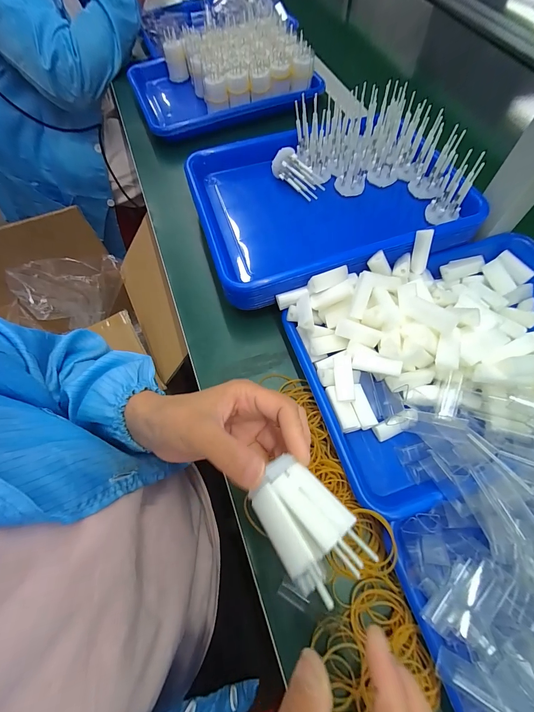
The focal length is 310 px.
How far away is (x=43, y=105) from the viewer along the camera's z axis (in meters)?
0.730

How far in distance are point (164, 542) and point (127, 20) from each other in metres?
0.984

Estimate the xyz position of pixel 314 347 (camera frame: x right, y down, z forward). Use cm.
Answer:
(5.1, -1.0, 33.1)

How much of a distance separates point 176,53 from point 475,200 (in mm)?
634

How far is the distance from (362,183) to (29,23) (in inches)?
28.42

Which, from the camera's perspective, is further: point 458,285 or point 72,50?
point 72,50

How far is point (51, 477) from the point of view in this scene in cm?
19.5

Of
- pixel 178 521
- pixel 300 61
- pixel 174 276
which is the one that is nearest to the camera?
pixel 178 521

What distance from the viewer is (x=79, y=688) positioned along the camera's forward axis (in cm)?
17.2

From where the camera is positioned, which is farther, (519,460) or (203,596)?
(203,596)

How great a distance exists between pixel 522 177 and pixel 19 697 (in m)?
0.564

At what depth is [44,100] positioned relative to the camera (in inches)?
28.35

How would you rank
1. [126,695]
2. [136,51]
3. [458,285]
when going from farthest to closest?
1. [136,51]
2. [458,285]
3. [126,695]

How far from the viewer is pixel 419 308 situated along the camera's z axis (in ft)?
0.987

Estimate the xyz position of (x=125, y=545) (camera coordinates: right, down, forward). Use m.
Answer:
(-0.106, 0.141, 0.228)

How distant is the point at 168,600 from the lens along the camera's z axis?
27.4 centimetres

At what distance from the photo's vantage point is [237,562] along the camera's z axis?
0.513 metres

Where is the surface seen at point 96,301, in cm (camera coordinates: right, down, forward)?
(-38.4, -12.3, 69.0)

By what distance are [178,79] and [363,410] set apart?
753mm

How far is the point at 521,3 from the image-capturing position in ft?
3.454

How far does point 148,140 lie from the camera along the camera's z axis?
575 mm

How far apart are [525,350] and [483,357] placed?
0.109ft

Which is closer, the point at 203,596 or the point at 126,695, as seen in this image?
the point at 126,695
